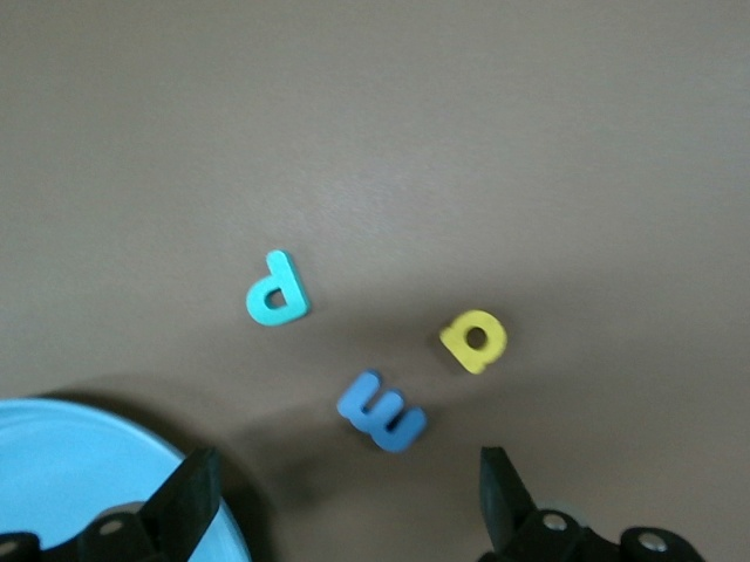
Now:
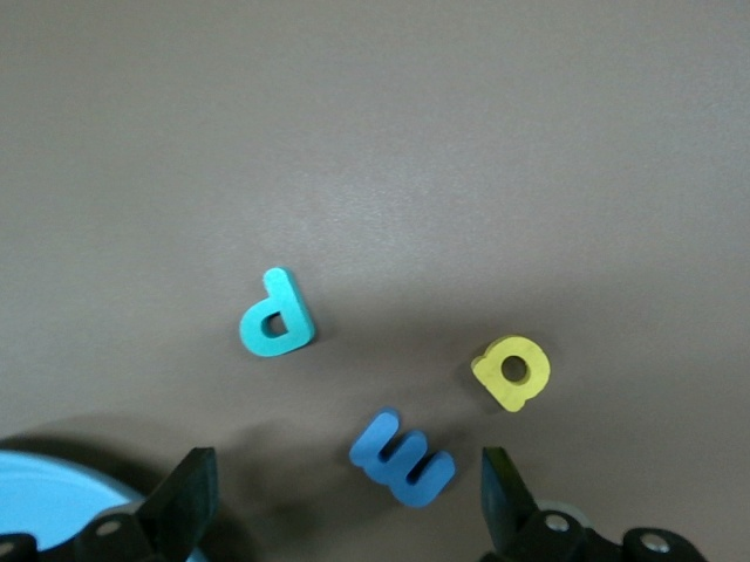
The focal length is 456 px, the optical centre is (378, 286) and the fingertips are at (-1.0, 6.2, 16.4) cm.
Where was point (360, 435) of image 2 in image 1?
[346, 392]
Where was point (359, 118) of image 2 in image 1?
[349, 124]
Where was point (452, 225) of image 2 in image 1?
[426, 216]
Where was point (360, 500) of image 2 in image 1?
[347, 447]
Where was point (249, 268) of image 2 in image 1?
[254, 251]
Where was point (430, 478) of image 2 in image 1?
[405, 428]
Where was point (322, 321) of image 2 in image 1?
[316, 296]
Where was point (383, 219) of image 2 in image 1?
[368, 211]
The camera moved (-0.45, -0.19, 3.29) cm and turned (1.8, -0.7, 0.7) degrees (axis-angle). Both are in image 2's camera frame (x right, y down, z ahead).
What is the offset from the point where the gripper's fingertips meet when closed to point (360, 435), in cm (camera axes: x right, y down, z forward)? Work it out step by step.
Match in image 1: (346, 392)
Lens distortion: small
Corrected for the turn = (346, 392) rotated by (-1.8, 0.7, -0.7) degrees = (353, 407)
Parallax in y = 407 − 435 = -28 px
Pixels from centre = 407 − 286 = 121 px
Depth = (focal length × move down − pixels from centre × move ahead) / parallax = (456 × (-0.19) − 121 × 3.29) / (-28) = (-86.64 − 398.09) / (-28) = -484.73 / (-28) = 17.3 cm
Right of the camera = (x − centre x) × depth / focal length = (360 − 378) × 17.3 / 456 = -0.7 cm
Down from the camera = (y − centre y) × depth / focal length = (435 − 286) × 17.3 / 456 = 5.7 cm
From the fingertips = (right, down, depth) − fingertips = (-0.7, 5.7, 17.3) − (-1.0, 6.2, 16.4) = (0.3, -0.5, 0.9) cm
If I closed now, would that point be between the fingertips? maybe
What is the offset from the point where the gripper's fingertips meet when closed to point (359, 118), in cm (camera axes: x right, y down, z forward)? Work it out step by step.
Match in image 1: (349, 124)
Lens distortion: small
Corrected for the turn = (349, 124) rotated by (-1.8, 0.7, -0.7) degrees = (353, 140)
Parallax in y = 140 − 118 = 22 px
Pixels from centre = 140 − 286 = -146 px
Depth = (focal length × move down − pixels from centre × move ahead) / parallax = (456 × (-0.19) − (-146) × 3.29) / 22 = (-86.64 − (-480.34)) / 22 = 393.7 / 22 = 17.9 cm
Right of the camera = (x − centre x) × depth / focal length = (359 − 378) × 17.9 / 456 = -0.7 cm
Down from the camera = (y − centre y) × depth / focal length = (118 − 286) × 17.9 / 456 = -6.6 cm
From the fingertips = (right, down, depth) − fingertips = (-0.7, -6.6, 17.9) − (-1.0, 6.2, 16.4) = (0.3, -12.8, 1.5) cm
If I closed now, would that point be between the fingertips? no
